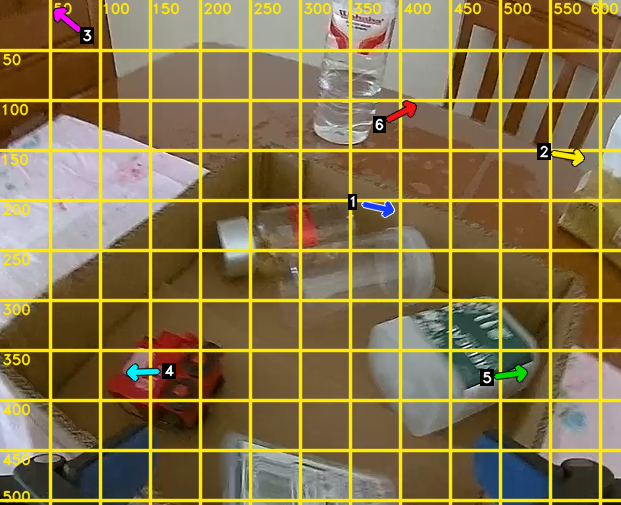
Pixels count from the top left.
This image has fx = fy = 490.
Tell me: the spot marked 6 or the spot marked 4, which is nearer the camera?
The spot marked 4.
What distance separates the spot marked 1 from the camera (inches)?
13.3 inches.
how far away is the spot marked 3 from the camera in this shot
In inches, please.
21.3 inches.
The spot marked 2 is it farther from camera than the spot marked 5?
Yep.
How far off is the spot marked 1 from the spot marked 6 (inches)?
12.2 inches.
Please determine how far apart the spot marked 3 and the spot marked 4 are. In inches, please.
21.4 inches.
